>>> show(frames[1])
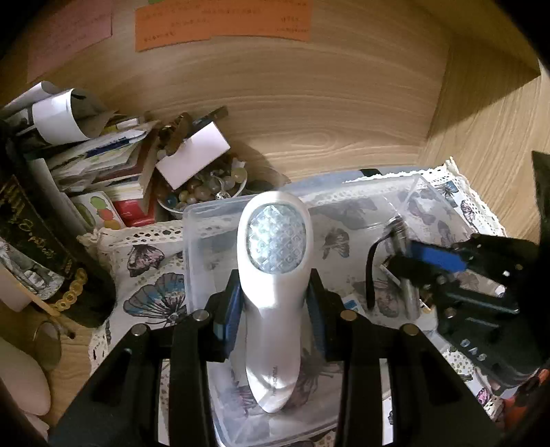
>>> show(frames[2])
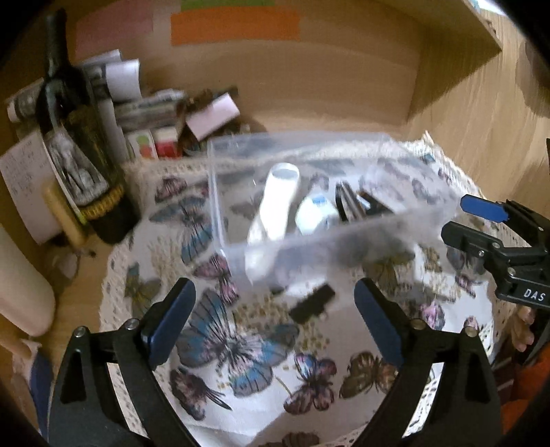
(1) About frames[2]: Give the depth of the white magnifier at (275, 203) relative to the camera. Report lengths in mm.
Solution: ~213 millimetres
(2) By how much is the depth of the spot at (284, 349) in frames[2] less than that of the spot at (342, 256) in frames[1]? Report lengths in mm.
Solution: 73 millimetres
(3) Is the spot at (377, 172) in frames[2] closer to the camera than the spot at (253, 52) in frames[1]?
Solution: No
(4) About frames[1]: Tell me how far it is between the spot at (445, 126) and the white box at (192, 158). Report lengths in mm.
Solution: ~471 millimetres
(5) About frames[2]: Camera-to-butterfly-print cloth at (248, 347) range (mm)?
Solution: ~142 millimetres
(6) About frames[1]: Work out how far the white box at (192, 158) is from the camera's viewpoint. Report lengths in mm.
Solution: ~189 millimetres
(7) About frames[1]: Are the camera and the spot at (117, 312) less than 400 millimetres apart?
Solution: Yes
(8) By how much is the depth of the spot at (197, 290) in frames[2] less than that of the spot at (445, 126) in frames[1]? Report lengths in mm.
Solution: 127 millimetres
